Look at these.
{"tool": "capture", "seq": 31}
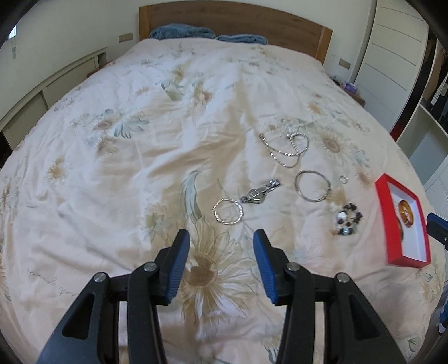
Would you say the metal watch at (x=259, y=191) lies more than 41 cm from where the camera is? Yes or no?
no

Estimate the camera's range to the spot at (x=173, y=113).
It's 35.4 cm away.

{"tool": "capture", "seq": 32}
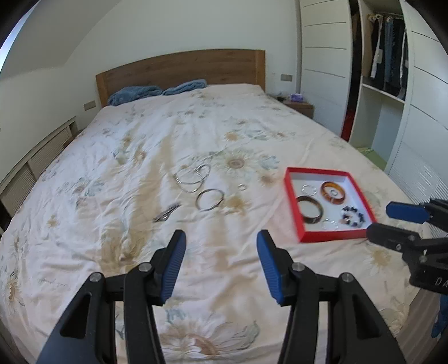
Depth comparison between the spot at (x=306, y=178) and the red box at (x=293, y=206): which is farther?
The spot at (x=306, y=178), by depth.

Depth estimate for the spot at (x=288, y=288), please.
Looks like 6.4 cm.

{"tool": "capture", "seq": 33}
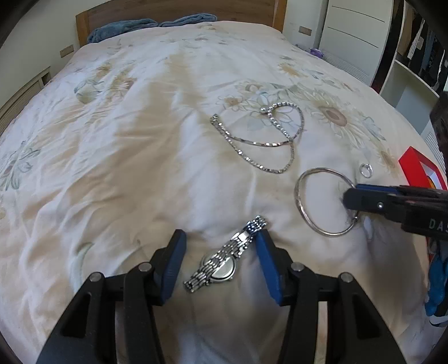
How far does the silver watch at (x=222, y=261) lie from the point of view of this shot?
10.1 cm.

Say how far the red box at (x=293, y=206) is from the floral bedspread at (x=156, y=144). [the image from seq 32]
51.9 cm

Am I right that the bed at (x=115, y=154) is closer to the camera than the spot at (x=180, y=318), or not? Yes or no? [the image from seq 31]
no

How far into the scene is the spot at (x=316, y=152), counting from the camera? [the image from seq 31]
Roughly 32.7 cm.

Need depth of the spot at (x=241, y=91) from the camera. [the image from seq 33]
I'd say 22.0 cm.

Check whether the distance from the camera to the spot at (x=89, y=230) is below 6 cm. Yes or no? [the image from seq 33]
no

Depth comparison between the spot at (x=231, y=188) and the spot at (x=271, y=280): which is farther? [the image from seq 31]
The spot at (x=231, y=188) is further.

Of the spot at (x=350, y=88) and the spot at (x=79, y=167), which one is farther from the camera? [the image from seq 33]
Looks like the spot at (x=350, y=88).

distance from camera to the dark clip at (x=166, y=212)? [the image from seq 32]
About 38.2 cm from the camera.

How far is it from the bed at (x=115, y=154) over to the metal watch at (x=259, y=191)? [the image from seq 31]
Approximately 24.1 cm.

